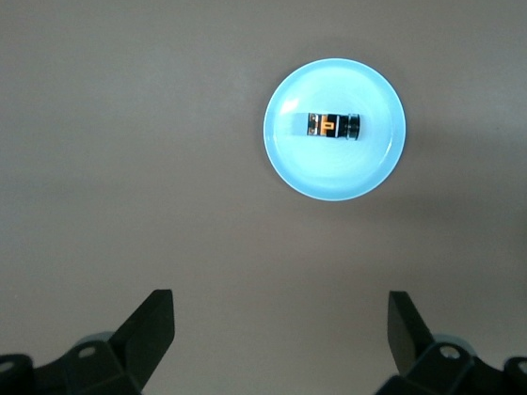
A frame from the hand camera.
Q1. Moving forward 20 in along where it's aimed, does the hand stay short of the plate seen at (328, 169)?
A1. no

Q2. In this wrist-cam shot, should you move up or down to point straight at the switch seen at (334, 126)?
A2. up

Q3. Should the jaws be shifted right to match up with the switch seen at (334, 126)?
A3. yes

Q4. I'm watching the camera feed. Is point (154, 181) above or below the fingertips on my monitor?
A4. above

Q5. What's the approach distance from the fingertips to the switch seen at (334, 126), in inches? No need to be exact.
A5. roughly 12 in

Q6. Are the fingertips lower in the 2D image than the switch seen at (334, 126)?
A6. yes

